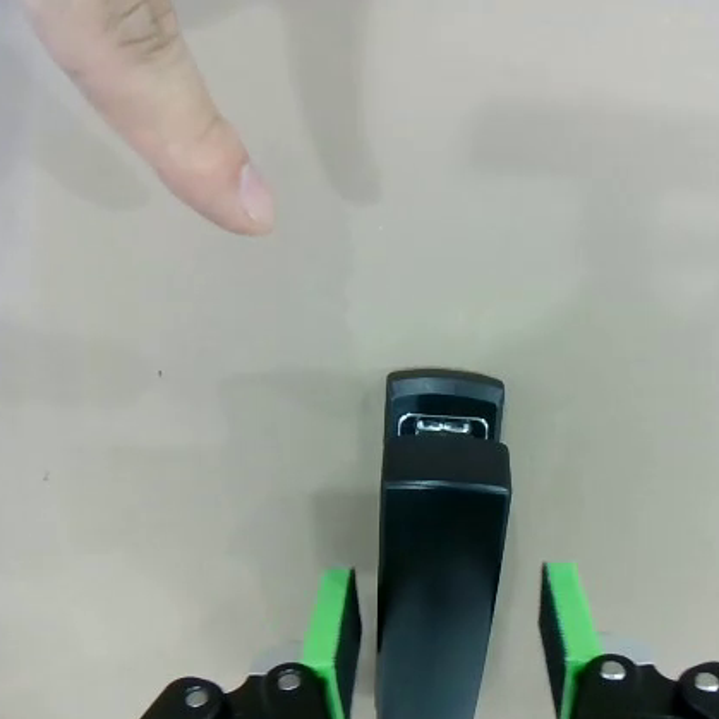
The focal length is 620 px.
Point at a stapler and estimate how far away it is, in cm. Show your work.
Location: (441, 601)
Edge pixels: (380, 563), (502, 570)
Apparent size = sqrt((502 - 380)^2 + (570 - 563)^2) = 122 px
Physical size ≈ 2.7 cm
Distance from the camera = focal length * physical size / apparent size = 620 * 2.7 / 122 = 13.7 cm
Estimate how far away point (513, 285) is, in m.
0.166
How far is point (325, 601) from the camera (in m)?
0.135
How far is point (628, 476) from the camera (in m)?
0.184
